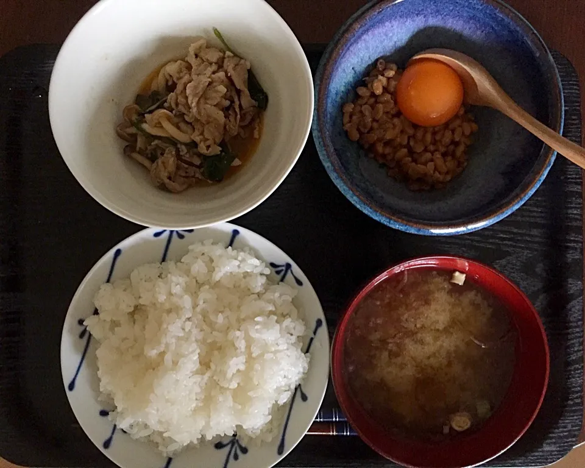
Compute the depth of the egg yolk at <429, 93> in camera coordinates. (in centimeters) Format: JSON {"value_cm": 44.0}
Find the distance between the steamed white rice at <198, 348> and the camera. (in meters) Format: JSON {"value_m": 0.439}
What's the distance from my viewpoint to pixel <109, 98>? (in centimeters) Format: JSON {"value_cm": 42.7}
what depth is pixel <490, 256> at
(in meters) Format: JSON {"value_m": 0.467}
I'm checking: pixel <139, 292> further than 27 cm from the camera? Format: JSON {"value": true}
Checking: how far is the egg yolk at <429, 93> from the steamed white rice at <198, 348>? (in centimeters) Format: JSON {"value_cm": 18.9}
